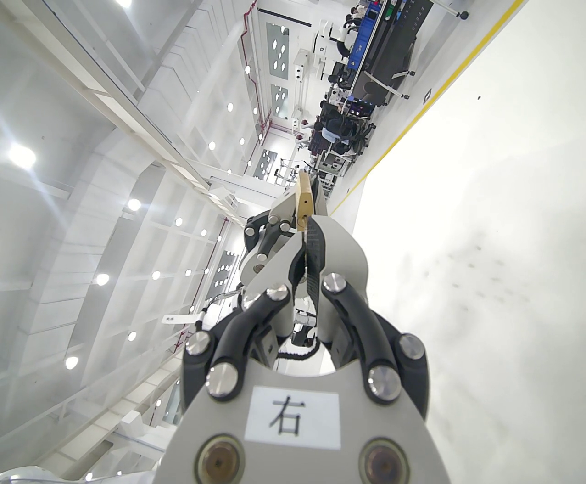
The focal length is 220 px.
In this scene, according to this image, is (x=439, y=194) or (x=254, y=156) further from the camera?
(x=254, y=156)

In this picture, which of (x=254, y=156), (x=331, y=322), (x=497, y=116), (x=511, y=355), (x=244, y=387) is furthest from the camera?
(x=254, y=156)

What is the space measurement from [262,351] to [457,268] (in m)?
0.21

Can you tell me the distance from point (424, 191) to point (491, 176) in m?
0.11

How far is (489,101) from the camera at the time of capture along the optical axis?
0.678 ft

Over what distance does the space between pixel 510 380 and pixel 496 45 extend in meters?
0.33

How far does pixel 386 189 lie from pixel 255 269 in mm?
351

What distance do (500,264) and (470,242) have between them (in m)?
0.04

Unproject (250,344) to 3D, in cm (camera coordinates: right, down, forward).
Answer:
(-1.3, 3.2, 7.1)

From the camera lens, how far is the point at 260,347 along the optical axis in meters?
0.08

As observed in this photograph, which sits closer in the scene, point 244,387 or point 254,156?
point 244,387

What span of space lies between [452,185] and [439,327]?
0.15 meters

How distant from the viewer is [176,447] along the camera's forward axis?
0.160ft

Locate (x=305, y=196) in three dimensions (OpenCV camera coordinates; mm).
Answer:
(9, -30, 143)

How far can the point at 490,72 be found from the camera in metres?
0.21

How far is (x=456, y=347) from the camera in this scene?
0.18 m

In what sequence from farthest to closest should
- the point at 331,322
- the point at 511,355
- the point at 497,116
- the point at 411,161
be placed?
1. the point at 411,161
2. the point at 497,116
3. the point at 511,355
4. the point at 331,322

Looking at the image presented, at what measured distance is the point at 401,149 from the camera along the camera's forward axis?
0.41 meters

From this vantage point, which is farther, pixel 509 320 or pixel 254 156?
pixel 254 156

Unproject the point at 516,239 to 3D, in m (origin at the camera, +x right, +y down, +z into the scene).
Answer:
(0.164, -0.002, 0.152)

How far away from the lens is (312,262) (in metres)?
0.12

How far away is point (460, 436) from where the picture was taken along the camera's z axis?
155 millimetres

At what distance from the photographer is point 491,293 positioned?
16.2cm
